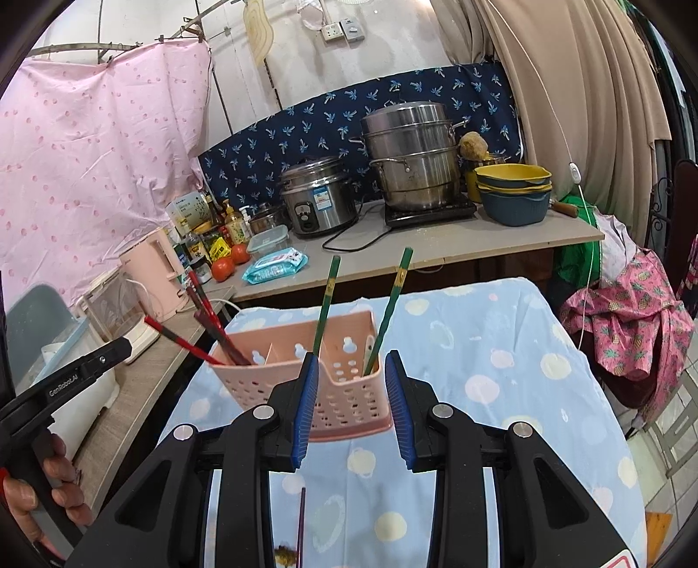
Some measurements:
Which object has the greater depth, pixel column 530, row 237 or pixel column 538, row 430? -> pixel column 530, row 237
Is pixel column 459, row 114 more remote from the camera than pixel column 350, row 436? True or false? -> True
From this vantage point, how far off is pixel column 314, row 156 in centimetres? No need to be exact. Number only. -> 103
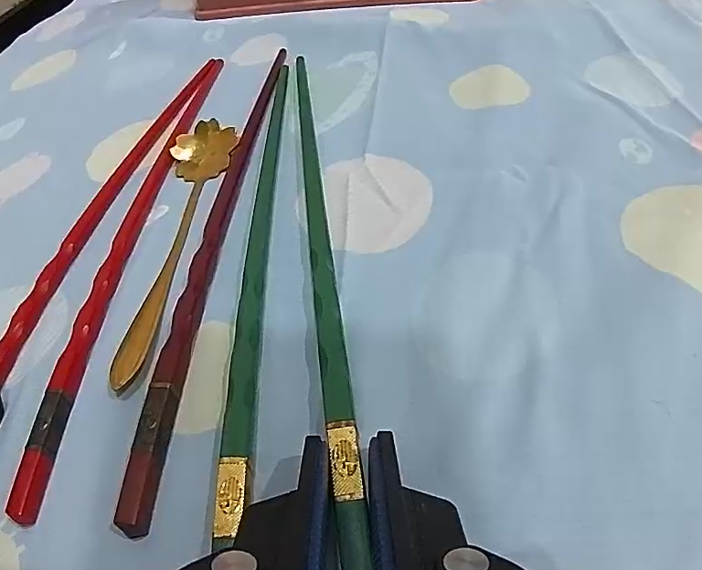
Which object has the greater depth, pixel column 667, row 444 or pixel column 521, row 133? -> pixel column 521, row 133
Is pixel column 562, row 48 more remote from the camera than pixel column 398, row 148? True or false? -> True
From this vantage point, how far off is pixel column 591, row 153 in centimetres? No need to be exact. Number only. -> 19
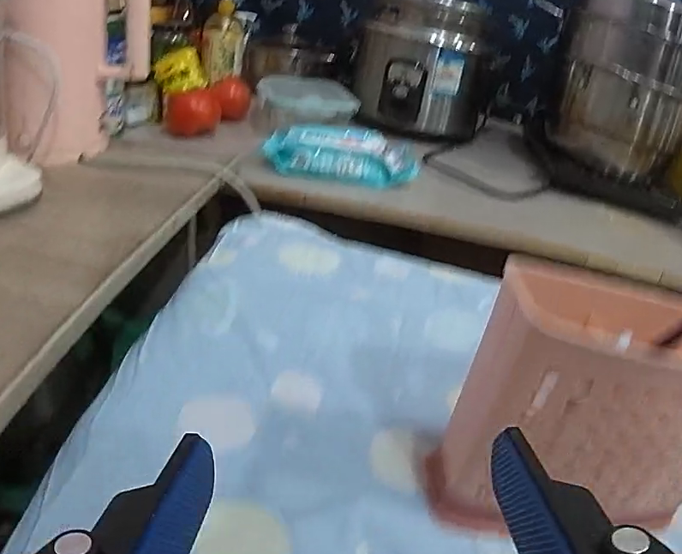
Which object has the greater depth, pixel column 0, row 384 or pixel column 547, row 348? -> pixel column 0, row 384
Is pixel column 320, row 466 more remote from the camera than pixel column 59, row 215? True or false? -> False
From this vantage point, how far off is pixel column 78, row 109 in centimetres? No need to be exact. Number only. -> 53
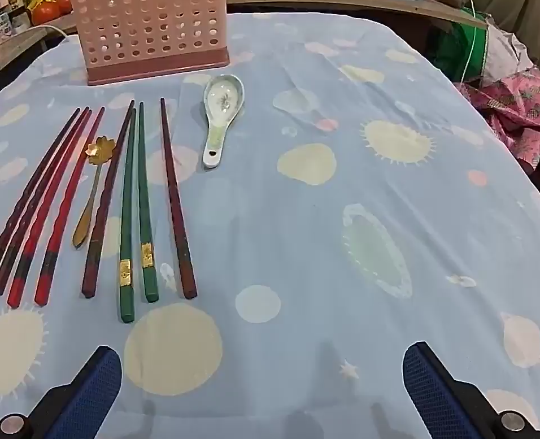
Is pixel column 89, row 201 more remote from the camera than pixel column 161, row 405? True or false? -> True
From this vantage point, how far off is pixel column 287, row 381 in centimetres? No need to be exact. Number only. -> 15
